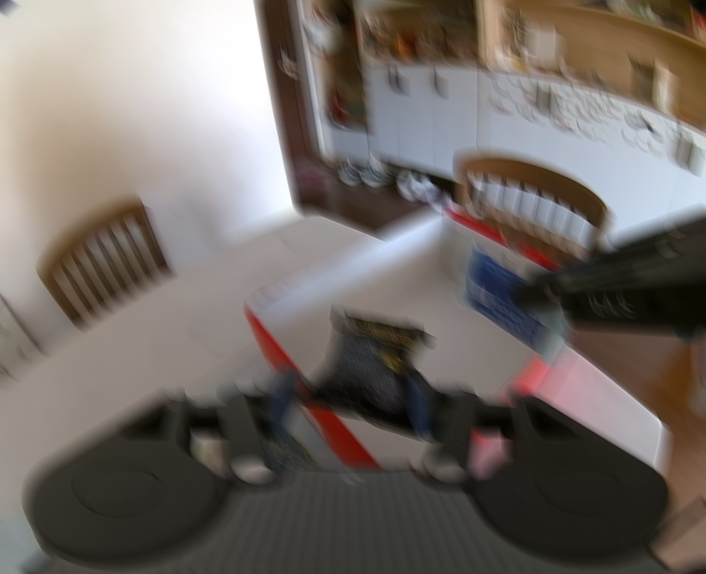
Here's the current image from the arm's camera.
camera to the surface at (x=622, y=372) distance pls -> Roughly 104.7 centimeters from the viewpoint.
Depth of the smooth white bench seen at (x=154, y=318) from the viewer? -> 46.8 centimeters from the camera.
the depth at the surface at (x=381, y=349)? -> 14.3 centimeters, roughly.
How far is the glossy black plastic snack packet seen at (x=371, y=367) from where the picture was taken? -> The camera is 13.6 centimeters from the glossy black plastic snack packet seen at (x=371, y=367).
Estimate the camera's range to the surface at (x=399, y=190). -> I'd say 247.6 centimeters.
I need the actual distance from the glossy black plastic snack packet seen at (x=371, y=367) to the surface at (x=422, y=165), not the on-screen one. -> ~241.0 centimeters
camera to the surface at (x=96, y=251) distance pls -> 89.3 centimeters or so.
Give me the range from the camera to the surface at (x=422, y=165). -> I'd say 227.6 centimeters.
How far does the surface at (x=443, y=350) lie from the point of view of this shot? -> Close to 36.5 centimeters.
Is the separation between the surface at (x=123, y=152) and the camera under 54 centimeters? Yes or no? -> No
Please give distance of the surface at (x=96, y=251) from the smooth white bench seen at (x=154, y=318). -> roughly 73.2 centimeters
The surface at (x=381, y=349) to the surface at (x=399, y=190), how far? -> I get 250.1 centimeters.
